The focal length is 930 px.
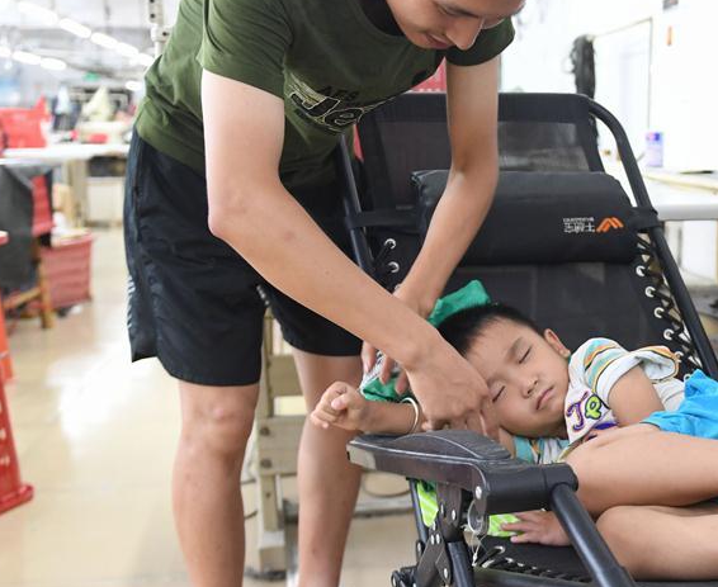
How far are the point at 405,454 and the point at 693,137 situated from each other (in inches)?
117

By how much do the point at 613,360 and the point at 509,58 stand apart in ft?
26.2

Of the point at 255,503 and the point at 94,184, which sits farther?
the point at 94,184

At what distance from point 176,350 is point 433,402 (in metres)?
0.55

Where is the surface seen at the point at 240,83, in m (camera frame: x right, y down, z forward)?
(-0.14, -0.25, 1.11)

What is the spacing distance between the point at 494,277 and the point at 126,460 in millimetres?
1774

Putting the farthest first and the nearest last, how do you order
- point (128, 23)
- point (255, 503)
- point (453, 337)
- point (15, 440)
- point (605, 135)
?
point (128, 23) > point (605, 135) > point (15, 440) > point (255, 503) > point (453, 337)

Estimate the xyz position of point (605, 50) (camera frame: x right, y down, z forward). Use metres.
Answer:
(1.66, -1.64, 6.26)

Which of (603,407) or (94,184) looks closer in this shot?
(603,407)

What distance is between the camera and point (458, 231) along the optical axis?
1506mm

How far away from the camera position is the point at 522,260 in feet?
5.91

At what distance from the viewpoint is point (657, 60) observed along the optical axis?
4892mm

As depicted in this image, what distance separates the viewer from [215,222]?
1.15 metres

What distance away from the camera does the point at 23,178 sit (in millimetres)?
4689

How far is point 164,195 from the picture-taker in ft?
5.07

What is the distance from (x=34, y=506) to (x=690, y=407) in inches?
79.9

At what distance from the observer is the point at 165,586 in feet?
7.31

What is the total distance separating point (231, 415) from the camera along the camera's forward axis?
160 centimetres

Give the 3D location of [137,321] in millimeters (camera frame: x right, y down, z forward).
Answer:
(-386, 49, 1613)

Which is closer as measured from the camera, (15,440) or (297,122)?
(297,122)

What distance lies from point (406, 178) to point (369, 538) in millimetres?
1072

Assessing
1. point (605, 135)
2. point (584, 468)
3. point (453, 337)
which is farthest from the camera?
point (605, 135)

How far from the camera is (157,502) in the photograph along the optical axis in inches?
108
